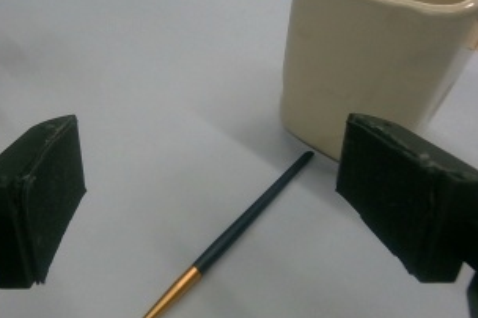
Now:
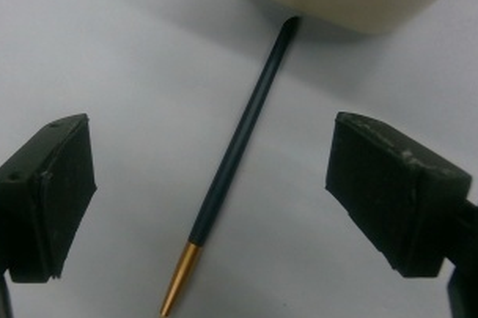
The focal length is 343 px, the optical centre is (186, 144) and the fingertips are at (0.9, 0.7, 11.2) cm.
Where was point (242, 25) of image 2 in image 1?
[276, 151]
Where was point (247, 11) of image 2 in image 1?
[281, 144]
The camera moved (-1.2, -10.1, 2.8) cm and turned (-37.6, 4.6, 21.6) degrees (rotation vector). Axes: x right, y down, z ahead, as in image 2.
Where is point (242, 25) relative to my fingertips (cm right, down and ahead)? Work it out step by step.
Same point in image 1: (276, 151)
Lens distortion: small
With the camera's turn undone = (276, 151) rotated by (37.6, -4.6, -21.6) degrees = (212, -142)
Shift in y = -142 - 25 = -167 px
Pixels from centre = -142 - 144 = -286 px
Depth = (focal length * move down - pixels from centre * move ahead) / shift = (343 * (-10.1) - (-286) * 2.8) / (-167) = (-3464.3 - (-800.8)) / (-167) = -2663.5 / (-167) = 15.9 cm
Right of the camera = (x - centre x) * depth / focal length = (242 - 186) * 15.9 / 343 = 2.6 cm
Down from the camera = (y - centre y) * depth / focal length = (25 - 144) * 15.9 / 343 = -5.5 cm
Offset = (right, down, depth) - fingertips = (2.6, -5.5, 15.9) - (0.9, 0.7, 11.2) = (1.7, -6.2, 4.7) cm
Would the fingertips close on that exact spot? no
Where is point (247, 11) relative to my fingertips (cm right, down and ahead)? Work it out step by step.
Same point in image 1: (281, 144)
Lens distortion: small
With the camera's turn undone = (281, 144) rotated by (37.6, -4.6, -21.6) degrees = (215, -156)
Shift in y = -156 - 11 = -167 px
Pixels from centre = -156 - 144 = -300 px
Depth = (focal length * move down - pixels from centre * move ahead) / shift = (343 * (-10.1) - (-300) * 2.8) / (-167) = (-3464.3 - (-840)) / (-167) = -2624.3 / (-167) = 15.7 cm
Right of the camera = (x - centre x) * depth / focal length = (247 - 186) * 15.7 / 343 = 2.8 cm
Down from the camera = (y - centre y) * depth / focal length = (11 - 144) * 15.7 / 343 = -6.1 cm
Offset = (right, down, depth) - fingertips = (2.8, -6.1, 15.7) - (0.9, 0.7, 11.2) = (1.9, -6.8, 4.5) cm
Would the fingertips close on that exact spot? no
